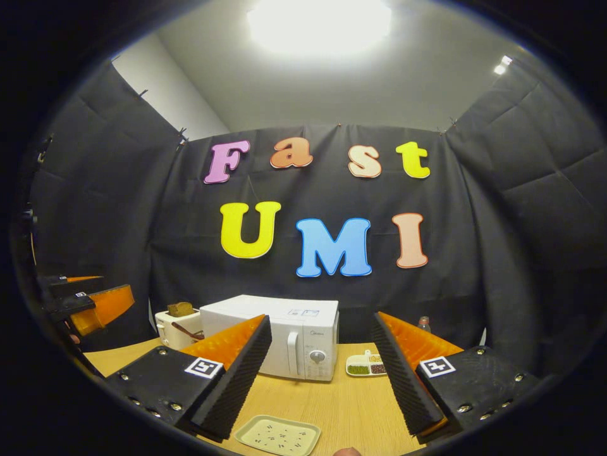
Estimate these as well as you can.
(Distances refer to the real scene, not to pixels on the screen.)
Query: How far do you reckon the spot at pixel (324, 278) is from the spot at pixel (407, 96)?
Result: 89.4in
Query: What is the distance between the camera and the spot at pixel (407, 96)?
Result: 61.7in
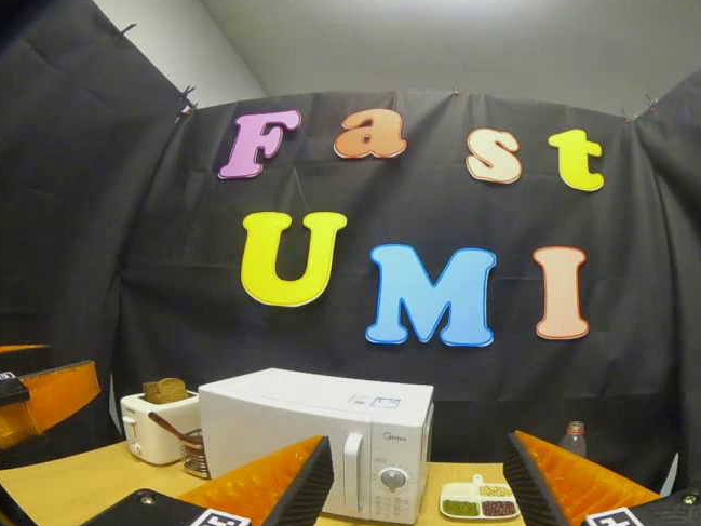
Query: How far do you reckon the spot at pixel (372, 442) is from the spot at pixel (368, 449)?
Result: 0.6in
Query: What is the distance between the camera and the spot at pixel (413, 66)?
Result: 79.6in
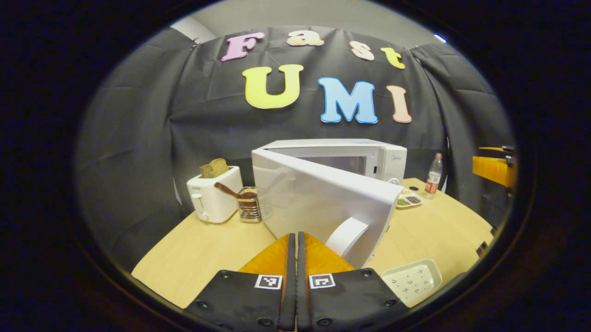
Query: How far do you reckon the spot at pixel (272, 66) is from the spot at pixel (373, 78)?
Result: 26.0in
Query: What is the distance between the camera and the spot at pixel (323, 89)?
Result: 28.5in
